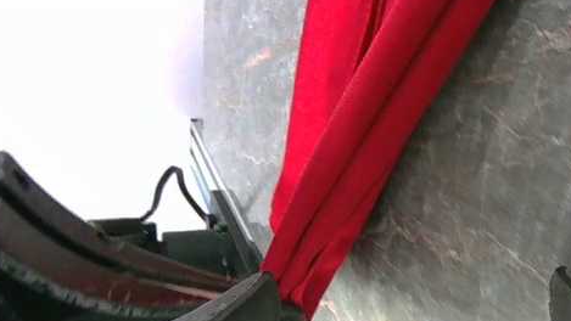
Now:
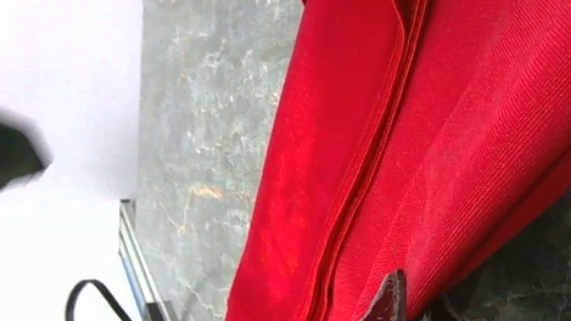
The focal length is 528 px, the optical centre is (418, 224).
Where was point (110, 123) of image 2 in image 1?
[180, 44]
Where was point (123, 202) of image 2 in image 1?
[193, 121]
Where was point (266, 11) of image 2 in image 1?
out of view
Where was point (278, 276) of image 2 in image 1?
[308, 72]
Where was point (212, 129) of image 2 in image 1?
out of view
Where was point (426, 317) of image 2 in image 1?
on the gripper
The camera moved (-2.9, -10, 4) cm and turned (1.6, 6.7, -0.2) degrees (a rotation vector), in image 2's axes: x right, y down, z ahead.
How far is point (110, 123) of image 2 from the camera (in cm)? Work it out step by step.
In image 1: (180, 44)
Lens distortion: small
Without the rotation = (180, 44) rotated by (-1.6, -6.7, 0.2) degrees = (105, 49)
Shift in y = 49 - 123 = -74 px
Pixels from centre = 49 - 224 = -175 px
Depth = (focal length · move down - pixels from centre · move ahead) / shift = (528 · (-10) - (-175) · 4) / (-74) = (-5280 - (-700)) / (-74) = -4580 / (-74) = 61.9 cm
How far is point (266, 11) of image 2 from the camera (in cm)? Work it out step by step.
In image 1: out of view, so can't triangulate
Estimated depth ≈ 27.4 cm
